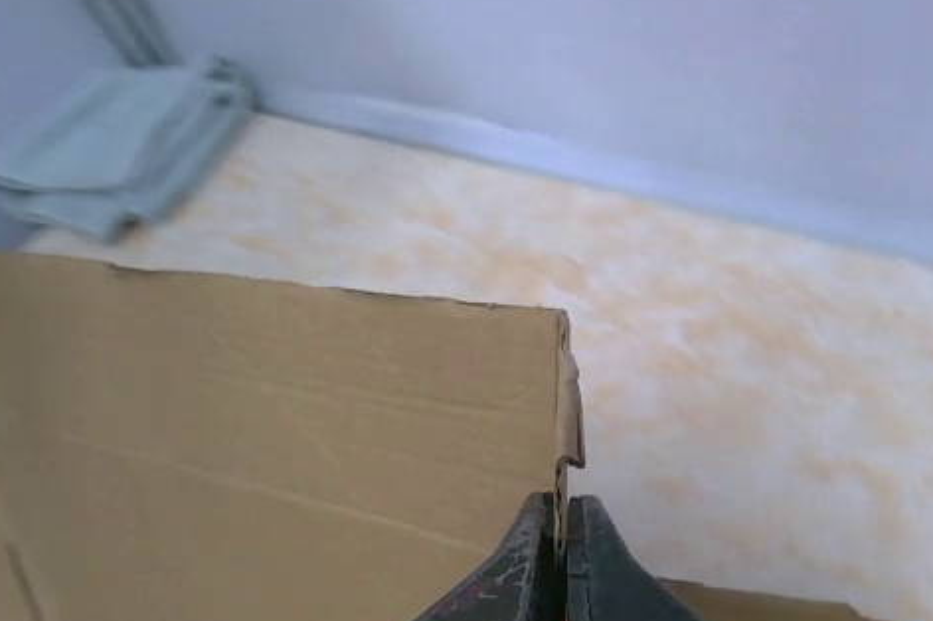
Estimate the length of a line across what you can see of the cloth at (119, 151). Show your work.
Actual span ≈ 22.3 cm
Edges: (26, 221), (236, 66)
Apparent span = √((236 − 26)² + (221 − 66)²) = 261 px
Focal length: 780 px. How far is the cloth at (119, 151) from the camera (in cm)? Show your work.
Depth = focal length × actual span / apparent span = 780 × 22.3 / 261 = 66.6 cm
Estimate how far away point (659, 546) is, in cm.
39.4
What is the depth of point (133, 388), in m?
0.220
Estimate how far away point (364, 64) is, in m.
0.626
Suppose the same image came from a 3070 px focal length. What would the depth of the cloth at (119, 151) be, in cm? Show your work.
Depth = focal length × actual span / apparent span = 3070 × 22.3 / 261 = 262.3 cm
